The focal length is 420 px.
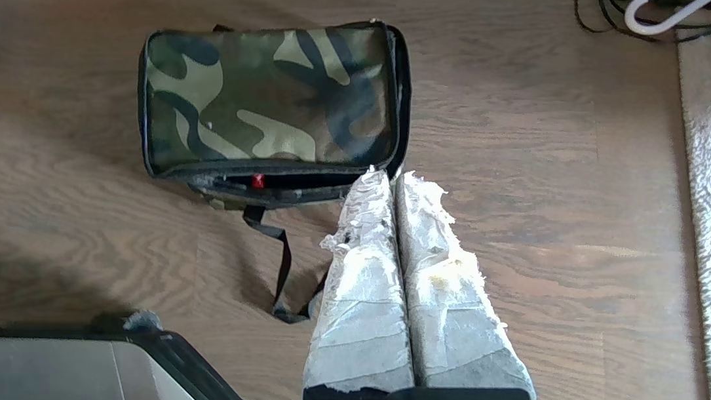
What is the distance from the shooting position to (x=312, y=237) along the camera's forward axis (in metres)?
0.657

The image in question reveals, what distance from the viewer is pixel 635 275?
638mm

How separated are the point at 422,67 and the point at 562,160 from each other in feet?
0.884

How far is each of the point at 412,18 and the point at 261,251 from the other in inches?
18.09

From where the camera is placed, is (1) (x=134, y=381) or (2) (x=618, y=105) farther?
(2) (x=618, y=105)

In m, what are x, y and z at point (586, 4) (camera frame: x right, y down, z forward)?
(0.387, -0.326, 0.715)

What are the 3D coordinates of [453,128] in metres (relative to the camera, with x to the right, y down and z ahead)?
(0.157, -0.114, 0.684)

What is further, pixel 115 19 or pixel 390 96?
pixel 115 19

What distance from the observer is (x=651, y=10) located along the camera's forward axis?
0.684m

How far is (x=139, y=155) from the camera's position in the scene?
69.3 cm

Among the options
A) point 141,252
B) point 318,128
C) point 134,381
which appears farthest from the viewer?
point 141,252

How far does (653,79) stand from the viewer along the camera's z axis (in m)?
0.688

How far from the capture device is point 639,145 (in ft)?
2.199

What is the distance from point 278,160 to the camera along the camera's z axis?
0.504 metres

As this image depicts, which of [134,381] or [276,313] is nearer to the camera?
[134,381]

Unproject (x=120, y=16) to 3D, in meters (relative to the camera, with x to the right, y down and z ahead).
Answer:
(-0.406, -0.316, 0.738)

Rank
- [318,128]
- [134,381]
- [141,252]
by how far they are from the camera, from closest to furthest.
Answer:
[134,381] → [318,128] → [141,252]

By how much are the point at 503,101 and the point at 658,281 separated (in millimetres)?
364

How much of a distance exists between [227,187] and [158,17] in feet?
1.343

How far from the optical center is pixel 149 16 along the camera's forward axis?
736 mm

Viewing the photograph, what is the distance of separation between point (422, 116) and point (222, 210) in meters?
0.353

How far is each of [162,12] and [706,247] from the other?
3.160 feet

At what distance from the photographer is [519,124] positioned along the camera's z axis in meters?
0.681
